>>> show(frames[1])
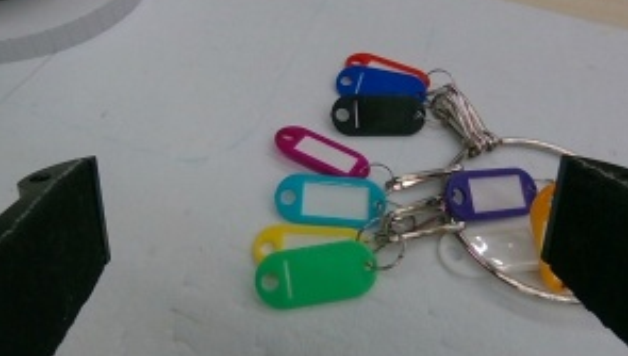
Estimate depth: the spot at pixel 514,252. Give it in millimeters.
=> 200mm.
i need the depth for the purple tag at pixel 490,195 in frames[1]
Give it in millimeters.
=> 207mm.
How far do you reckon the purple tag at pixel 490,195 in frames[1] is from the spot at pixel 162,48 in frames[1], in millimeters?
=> 190mm.
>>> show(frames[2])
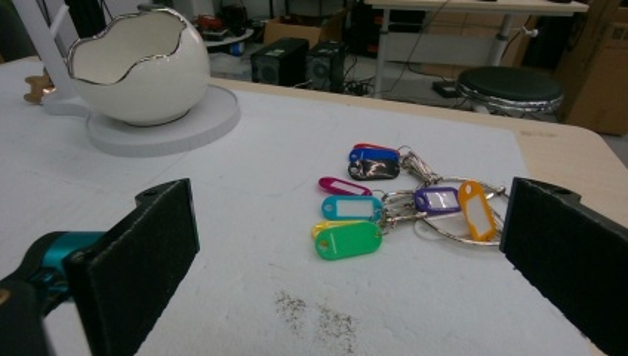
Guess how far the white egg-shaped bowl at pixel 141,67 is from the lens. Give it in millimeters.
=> 283mm.
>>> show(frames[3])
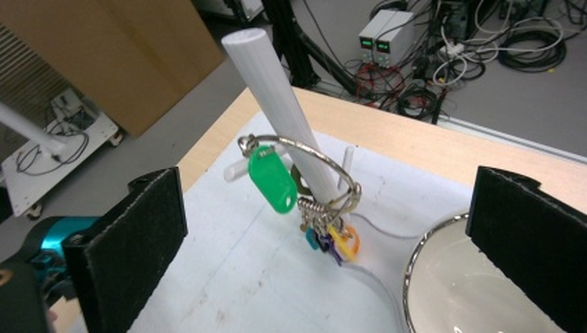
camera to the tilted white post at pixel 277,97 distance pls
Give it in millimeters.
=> 148mm.
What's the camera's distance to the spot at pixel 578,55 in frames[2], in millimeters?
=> 1779mm.
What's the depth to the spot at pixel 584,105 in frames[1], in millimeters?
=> 258mm.
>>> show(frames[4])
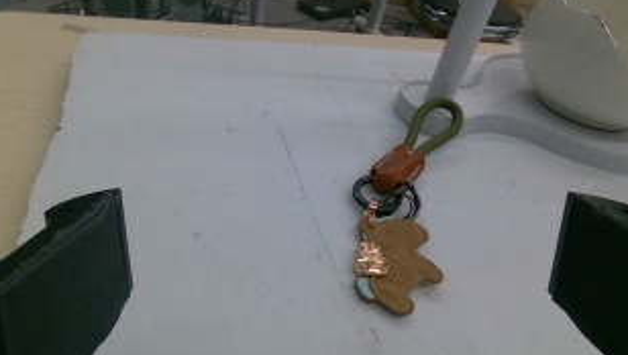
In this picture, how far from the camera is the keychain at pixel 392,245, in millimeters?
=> 222mm.
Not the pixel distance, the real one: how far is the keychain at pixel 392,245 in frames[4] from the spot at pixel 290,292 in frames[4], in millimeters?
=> 58mm.
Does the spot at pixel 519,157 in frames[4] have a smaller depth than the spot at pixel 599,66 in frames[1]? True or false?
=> False.
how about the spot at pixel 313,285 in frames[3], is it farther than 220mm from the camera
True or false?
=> True.
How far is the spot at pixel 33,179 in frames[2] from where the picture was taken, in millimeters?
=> 286mm.
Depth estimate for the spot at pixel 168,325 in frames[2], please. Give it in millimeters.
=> 180mm.
